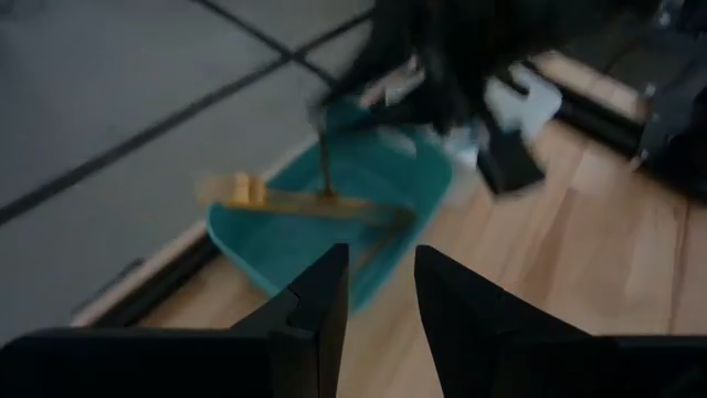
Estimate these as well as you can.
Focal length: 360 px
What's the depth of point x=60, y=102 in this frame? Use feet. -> Point x=60, y=102 appears at a camera distance of 5.0 feet.
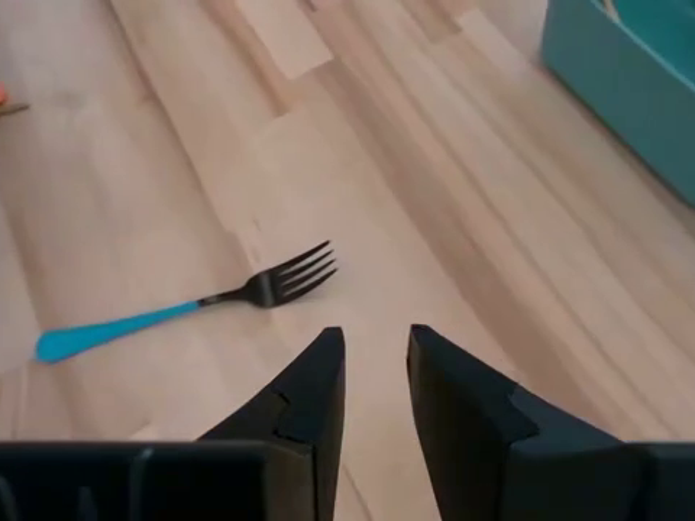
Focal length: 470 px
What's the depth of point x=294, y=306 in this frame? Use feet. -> Point x=294, y=306 appears at a camera distance of 1.0 feet.
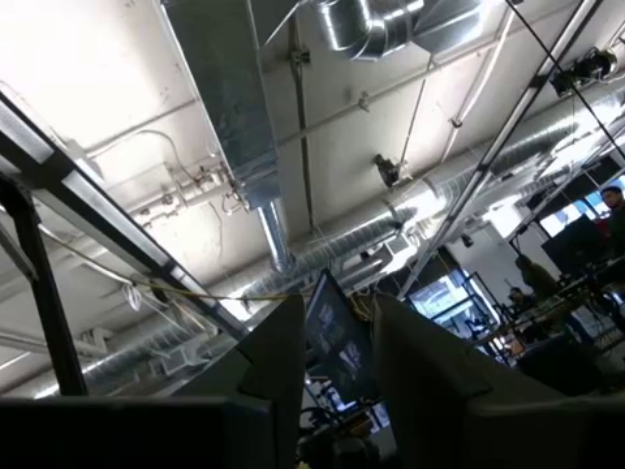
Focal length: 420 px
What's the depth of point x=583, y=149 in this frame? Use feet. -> Point x=583, y=149 appears at a camera distance of 16.5 feet.
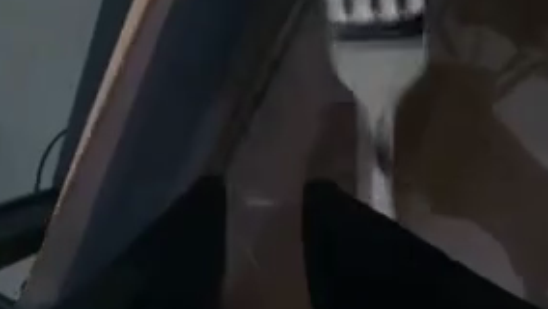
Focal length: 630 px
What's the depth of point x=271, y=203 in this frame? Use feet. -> Point x=271, y=203 appears at a camera distance of 0.7 feet.
